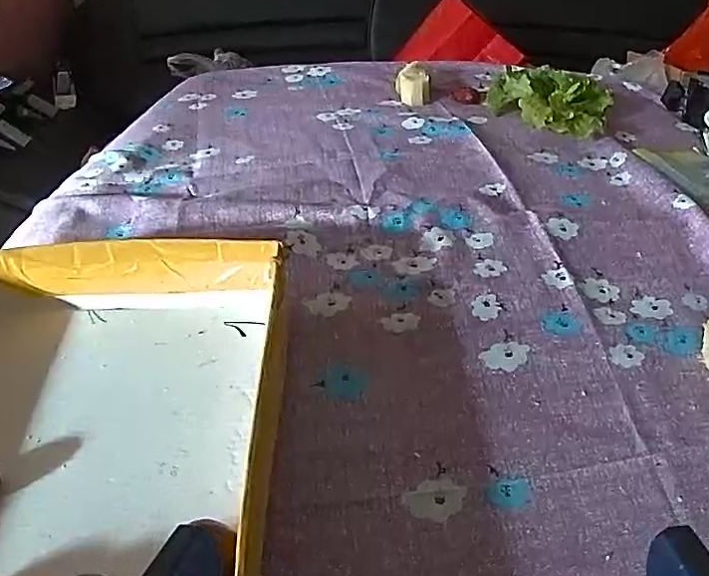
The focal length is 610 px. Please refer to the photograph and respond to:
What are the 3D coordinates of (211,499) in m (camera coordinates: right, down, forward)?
(-0.064, 0.089, 0.250)

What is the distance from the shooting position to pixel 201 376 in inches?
12.21

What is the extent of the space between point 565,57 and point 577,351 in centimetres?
130.9

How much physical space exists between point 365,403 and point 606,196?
278 millimetres

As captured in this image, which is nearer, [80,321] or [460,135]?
[80,321]

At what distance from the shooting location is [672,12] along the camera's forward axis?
132.8cm

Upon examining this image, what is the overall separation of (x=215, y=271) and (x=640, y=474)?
250 millimetres

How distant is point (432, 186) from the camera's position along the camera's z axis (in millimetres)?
471

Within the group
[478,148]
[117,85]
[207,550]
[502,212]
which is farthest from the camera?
[117,85]

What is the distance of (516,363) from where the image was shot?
311 mm

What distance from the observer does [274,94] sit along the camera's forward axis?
65.6cm

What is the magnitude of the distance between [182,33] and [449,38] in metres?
0.75

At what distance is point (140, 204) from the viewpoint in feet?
1.50

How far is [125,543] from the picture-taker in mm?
232

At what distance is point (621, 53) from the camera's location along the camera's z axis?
1.38 metres

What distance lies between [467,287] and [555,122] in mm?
240

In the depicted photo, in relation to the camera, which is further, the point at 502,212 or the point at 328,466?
the point at 502,212

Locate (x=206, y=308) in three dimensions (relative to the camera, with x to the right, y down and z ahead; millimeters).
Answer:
(-87, 11, 353)

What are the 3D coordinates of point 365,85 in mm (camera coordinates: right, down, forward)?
(8, -227, 662)

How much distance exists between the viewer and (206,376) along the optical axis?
0.31m

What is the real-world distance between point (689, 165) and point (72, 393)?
1.684 feet

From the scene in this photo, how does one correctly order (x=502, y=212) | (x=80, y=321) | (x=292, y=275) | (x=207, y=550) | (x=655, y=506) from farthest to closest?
(x=502, y=212) → (x=292, y=275) → (x=80, y=321) → (x=655, y=506) → (x=207, y=550)

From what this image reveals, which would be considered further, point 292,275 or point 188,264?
point 292,275
